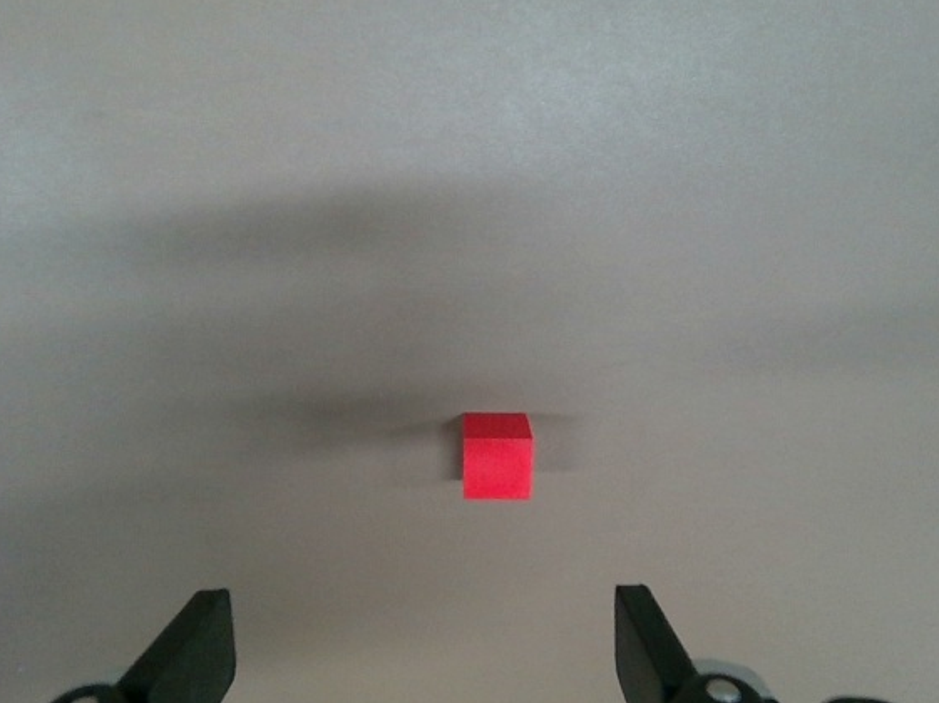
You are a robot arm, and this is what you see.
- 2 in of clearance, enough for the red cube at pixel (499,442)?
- Yes
